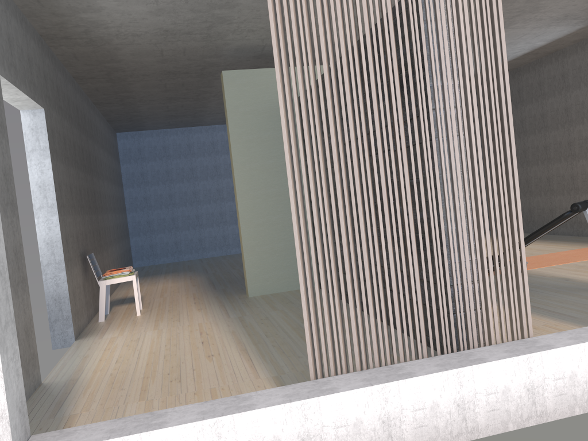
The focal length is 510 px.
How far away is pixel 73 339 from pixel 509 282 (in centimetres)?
372

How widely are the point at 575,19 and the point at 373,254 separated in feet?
17.8

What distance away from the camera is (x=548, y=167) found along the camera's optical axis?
8000 mm

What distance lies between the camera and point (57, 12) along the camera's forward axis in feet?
13.7

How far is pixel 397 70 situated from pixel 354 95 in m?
0.24

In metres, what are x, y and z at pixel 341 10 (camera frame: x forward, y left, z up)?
(2.20, -0.20, 0.91)

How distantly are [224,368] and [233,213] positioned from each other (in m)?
7.74

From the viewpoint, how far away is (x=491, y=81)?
7.70 ft

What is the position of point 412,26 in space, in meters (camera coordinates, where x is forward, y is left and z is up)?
(2.25, -0.52, 0.86)

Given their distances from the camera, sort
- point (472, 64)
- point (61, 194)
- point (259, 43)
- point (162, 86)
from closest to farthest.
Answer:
point (472, 64), point (61, 194), point (259, 43), point (162, 86)

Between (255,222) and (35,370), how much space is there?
112 inches

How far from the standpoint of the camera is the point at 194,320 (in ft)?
15.7

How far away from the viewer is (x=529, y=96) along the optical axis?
8.24m

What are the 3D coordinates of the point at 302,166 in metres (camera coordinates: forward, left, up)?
(2.16, -0.04, 0.23)

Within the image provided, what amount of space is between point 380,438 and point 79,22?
4.16 meters

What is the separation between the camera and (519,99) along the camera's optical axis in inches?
333

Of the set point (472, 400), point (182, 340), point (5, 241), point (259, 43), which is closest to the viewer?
point (472, 400)

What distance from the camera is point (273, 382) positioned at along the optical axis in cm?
292

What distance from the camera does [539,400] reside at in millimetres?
2193

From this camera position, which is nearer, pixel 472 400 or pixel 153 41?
pixel 472 400

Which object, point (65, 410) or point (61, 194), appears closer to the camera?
point (65, 410)

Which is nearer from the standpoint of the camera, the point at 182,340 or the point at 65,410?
the point at 65,410

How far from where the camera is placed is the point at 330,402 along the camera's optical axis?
1.98m
